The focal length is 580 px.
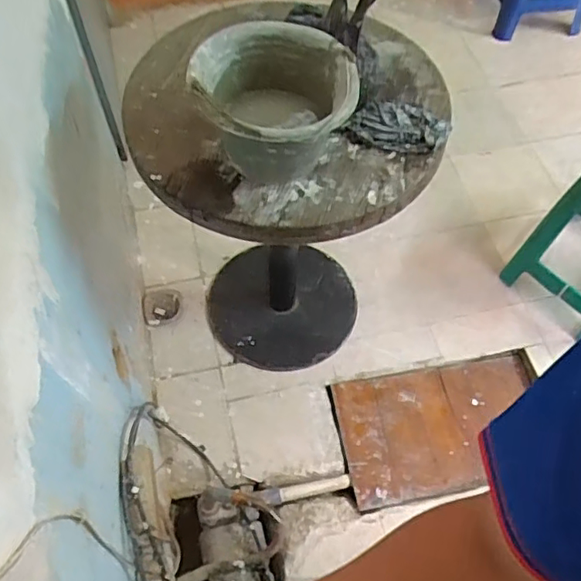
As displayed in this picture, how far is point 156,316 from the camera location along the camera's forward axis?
1.697 m

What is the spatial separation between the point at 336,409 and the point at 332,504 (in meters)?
0.242

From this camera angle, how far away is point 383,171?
96.7cm

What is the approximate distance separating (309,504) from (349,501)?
9.8 cm

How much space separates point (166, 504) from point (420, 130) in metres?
0.988

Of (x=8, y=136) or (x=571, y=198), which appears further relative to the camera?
(x=571, y=198)

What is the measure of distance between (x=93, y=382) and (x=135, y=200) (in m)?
1.049

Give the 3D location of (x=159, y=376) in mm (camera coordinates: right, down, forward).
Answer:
(-351, 231, 1553)

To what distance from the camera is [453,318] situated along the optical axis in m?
1.664

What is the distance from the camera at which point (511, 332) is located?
5.317ft

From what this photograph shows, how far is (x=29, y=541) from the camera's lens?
578 millimetres

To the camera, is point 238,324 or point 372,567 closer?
point 372,567

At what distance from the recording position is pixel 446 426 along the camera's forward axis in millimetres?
1498

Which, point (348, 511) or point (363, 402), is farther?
point (363, 402)

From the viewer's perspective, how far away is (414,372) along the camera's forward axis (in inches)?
62.23

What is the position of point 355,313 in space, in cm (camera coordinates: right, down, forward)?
(18.7, 6.5, 166.5)

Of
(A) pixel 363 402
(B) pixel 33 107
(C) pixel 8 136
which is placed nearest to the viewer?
(C) pixel 8 136

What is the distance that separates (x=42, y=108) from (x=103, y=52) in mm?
1551

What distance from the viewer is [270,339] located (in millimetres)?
1610

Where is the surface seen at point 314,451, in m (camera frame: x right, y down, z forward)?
(0.059, 0.405, 1.459)

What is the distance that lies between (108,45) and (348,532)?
2.053 meters

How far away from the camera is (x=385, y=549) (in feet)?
1.416

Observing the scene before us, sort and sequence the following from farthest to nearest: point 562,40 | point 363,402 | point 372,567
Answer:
1. point 562,40
2. point 363,402
3. point 372,567
